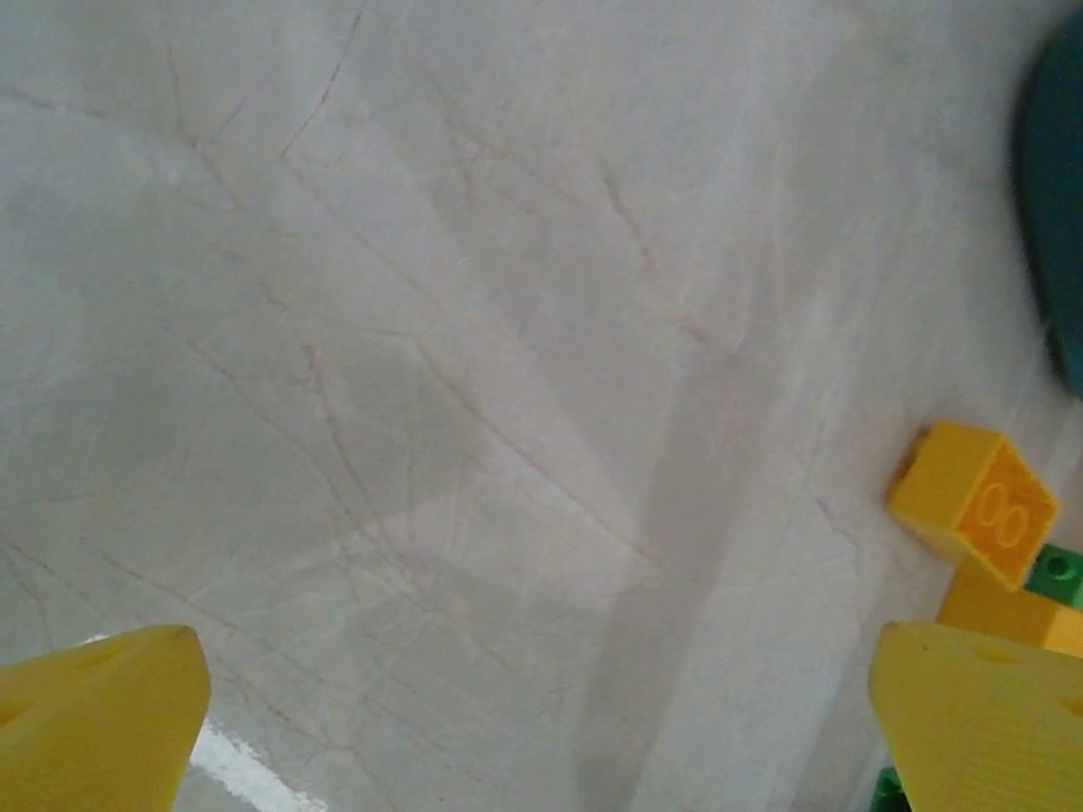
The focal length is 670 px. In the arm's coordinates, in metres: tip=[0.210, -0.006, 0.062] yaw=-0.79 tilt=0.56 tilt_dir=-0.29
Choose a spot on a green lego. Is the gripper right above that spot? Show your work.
Green lego: at (1055, 579)
Going straight down, the gripper lands at: (419, 542)
Error right in the picture: about 0.239 m
Error up in the picture: about -0.059 m
Picture right, in the arm's axes = (cos(yaw), sin(yaw)) = (cos(-0.79), sin(-0.79)) = (0.704, -0.710)
Picture up, in the arm's axes = (-sin(yaw), cos(yaw)) = (0.710, 0.704)
Move = error right * picture right + error up * picture up = 0.239 * (0.704, -0.710) + (-0.059) * (0.710, 0.704) = (0.126, -0.211) m
Target = tip + move = (0.210, -0.006) + (0.126, -0.211) = (0.336, -0.217) m
Distance to move = sqrt(0.126^2 + (-0.211)^2) = 0.246 m
Lined up (within 0.02 m)? 0.246 >= 0.02, so no
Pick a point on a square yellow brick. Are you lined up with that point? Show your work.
Square yellow brick: at (978, 604)
Going straight down, the gripper lands at: (419, 542)
Error right in the picture: about 0.186 m
Error up in the picture: about -0.054 m
Picture right, in the arm's axes = (cos(yaw), sin(yaw)) = (cos(-0.79), sin(-0.79)) = (0.704, -0.710)
Picture up, in the arm's axes = (-sin(yaw), cos(yaw)) = (0.710, 0.704)
Move = error right * picture right + error up * picture up = 0.186 * (0.704, -0.710) + (-0.054) * (0.710, 0.704) = (0.093, -0.170) m
Target = tip + move = (0.210, -0.006) + (0.093, -0.170) = (0.303, -0.176) m
Distance to move = sqrt(0.093^2 + (-0.170)^2) = 0.194 m
Lined up (within 0.02 m)? 0.194 >= 0.02, so no
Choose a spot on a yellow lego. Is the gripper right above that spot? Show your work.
Yellow lego: at (965, 494)
Going straight down, the gripper lands at: (419, 542)
Error right in the picture: about 0.147 m
Error up in the picture: about -0.006 m, ignoring height (the point only appears above the landing spot because of the viewpoint)
Picture right, in the arm's axes = (cos(yaw), sin(yaw)) = (cos(-0.79), sin(-0.79)) = (0.704, -0.710)
Picture up, in the arm's axes = (-sin(yaw), cos(yaw)) = (0.710, 0.704)
Move = error right * picture right + error up * picture up = 0.147 * (0.704, -0.710) + (-0.006) * (0.710, 0.704) = (0.099, -0.109) m
Target = tip + move = (0.210, -0.006) + (0.099, -0.109) = (0.309, -0.115) m
Distance to move = sqrt(0.099^2 + (-0.109)^2) = 0.147 m
Lined up (within 0.02 m)? 0.147 >= 0.02, so no
